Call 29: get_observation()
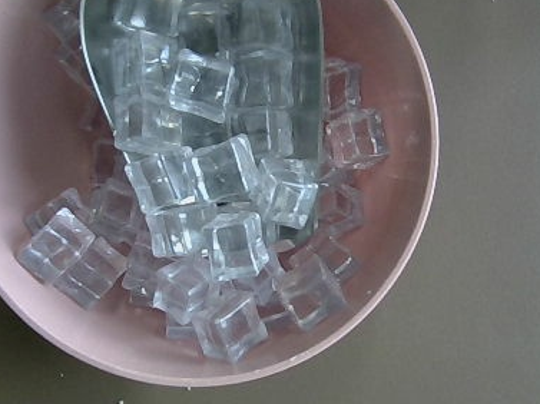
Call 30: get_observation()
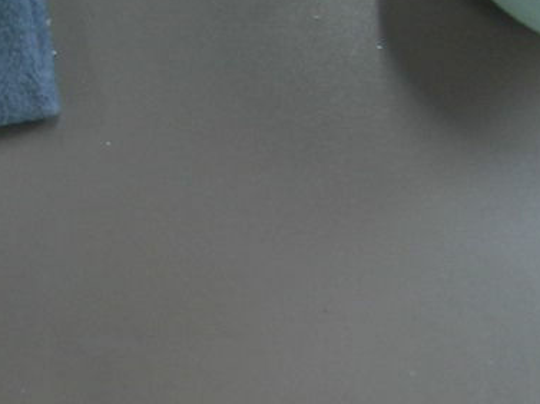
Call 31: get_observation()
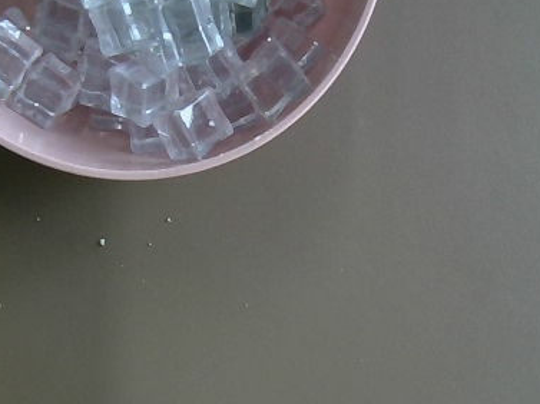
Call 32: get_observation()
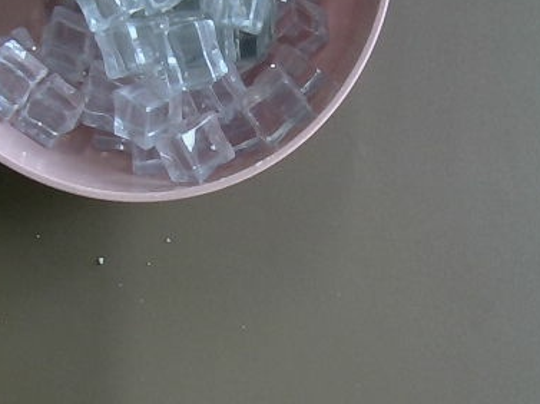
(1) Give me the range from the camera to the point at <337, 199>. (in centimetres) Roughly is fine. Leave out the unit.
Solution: 36
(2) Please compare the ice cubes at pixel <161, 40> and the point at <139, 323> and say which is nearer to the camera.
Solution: ice cubes at pixel <161, 40>
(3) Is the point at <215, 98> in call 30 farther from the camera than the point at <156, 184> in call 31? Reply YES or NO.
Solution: NO
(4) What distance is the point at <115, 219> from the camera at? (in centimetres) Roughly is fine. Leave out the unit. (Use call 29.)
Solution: 31
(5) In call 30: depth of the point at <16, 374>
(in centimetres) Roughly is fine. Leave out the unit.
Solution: 23
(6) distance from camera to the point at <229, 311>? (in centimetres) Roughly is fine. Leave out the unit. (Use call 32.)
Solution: 36
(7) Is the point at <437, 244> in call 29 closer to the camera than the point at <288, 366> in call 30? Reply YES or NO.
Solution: NO
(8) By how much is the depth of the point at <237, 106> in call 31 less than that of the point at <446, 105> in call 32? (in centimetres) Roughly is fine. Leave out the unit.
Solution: 8
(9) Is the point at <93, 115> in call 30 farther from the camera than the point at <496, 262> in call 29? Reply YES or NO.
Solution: NO
